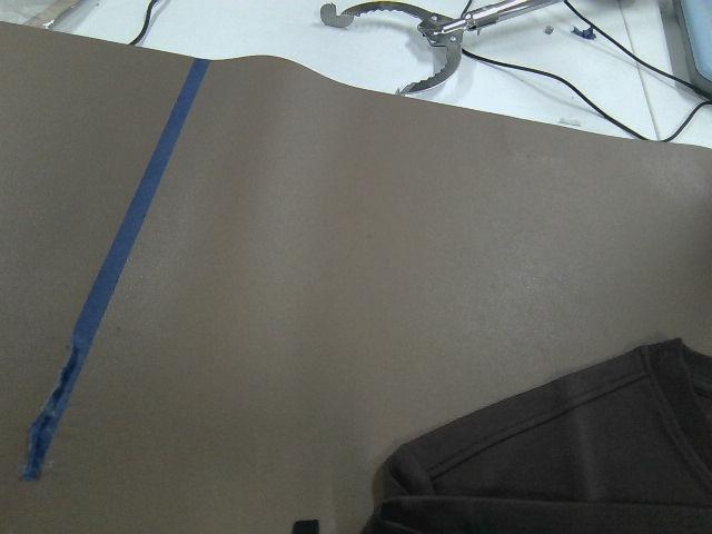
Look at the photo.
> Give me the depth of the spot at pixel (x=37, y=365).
222 millimetres
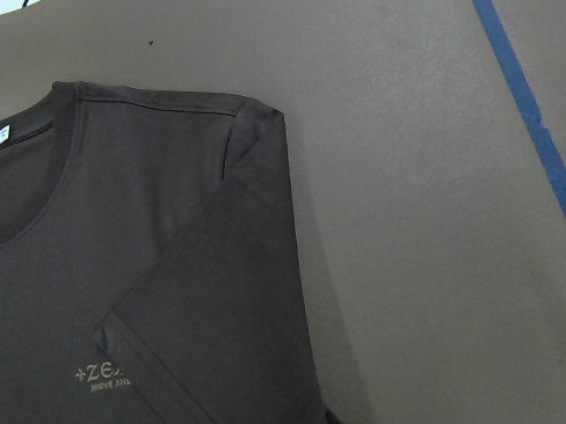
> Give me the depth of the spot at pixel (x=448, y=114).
323 millimetres
